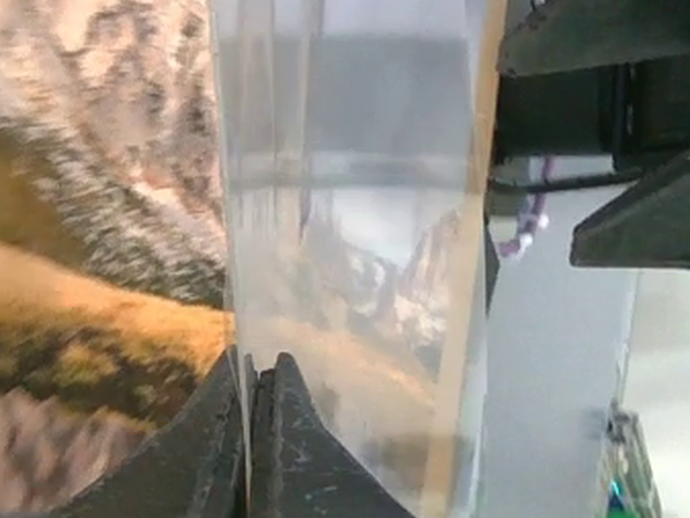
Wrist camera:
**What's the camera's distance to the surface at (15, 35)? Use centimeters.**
about 18.6 cm

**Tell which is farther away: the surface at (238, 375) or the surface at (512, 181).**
the surface at (512, 181)

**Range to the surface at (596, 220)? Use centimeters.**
about 22.9 cm

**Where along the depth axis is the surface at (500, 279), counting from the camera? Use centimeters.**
about 53.8 cm

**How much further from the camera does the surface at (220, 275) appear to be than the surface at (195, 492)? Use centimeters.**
about 16.7 cm

